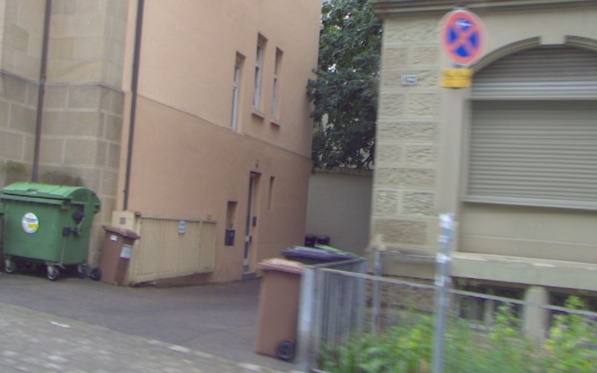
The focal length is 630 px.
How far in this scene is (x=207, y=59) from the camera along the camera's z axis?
1424 cm

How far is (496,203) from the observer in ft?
28.1

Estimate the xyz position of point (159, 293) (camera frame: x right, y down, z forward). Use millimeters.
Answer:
(-2453, 1803, 10876)

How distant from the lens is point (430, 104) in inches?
348

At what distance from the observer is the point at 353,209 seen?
1142 inches

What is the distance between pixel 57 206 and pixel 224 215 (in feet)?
20.7

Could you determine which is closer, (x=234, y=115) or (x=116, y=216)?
(x=116, y=216)

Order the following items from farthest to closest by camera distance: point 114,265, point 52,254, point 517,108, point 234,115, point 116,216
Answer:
1. point 234,115
2. point 116,216
3. point 114,265
4. point 52,254
5. point 517,108

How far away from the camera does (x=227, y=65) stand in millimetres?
15307

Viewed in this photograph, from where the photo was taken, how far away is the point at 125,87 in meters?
11.2

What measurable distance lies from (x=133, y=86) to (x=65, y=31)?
147 centimetres

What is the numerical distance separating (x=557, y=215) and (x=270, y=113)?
35.7ft

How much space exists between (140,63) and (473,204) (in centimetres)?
653

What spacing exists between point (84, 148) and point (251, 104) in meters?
6.94

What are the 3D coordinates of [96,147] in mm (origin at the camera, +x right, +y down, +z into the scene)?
(-3419, -626, 10424)

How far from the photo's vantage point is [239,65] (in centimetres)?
1633

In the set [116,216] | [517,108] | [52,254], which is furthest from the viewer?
[116,216]

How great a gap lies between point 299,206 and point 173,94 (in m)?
8.86

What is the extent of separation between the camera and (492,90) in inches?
348

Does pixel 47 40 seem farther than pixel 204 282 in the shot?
No

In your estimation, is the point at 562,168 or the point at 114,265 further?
the point at 562,168

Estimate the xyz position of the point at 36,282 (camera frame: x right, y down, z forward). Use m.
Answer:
(-3.96, 1.39, 9.19)

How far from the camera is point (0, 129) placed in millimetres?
9894
